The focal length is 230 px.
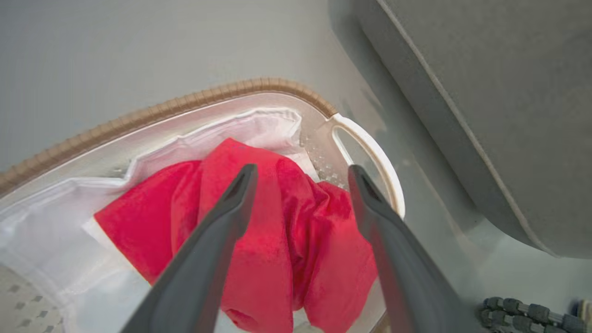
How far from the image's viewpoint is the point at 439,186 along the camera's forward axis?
16.74 inches

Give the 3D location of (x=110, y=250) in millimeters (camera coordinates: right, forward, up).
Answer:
(-167, 193, -83)

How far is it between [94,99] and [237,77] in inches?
7.54

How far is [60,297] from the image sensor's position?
0.565ft

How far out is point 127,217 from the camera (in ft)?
0.596

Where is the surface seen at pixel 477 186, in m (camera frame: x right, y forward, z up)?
(0.292, 0.360, -0.047)

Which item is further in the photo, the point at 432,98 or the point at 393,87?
the point at 393,87

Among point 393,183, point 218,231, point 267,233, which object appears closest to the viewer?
point 218,231

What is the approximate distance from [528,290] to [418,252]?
2.053 ft

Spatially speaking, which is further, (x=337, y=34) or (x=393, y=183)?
(x=337, y=34)

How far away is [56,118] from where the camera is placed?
266mm

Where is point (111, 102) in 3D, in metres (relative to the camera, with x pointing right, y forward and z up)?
(-0.246, 0.290, 0.073)

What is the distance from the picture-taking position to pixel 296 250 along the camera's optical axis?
0.175 m

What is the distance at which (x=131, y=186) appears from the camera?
0.185m

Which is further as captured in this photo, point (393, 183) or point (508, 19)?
point (508, 19)

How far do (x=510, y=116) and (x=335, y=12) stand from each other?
0.357m

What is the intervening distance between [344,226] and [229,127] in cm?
13.5

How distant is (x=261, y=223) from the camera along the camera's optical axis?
0.530ft

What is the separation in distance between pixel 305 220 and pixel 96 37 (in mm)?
383

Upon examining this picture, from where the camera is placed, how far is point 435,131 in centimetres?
37.4

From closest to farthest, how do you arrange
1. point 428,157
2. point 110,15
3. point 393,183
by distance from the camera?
point 393,183 < point 110,15 < point 428,157

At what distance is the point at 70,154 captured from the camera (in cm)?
14.3

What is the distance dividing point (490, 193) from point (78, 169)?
0.493 meters
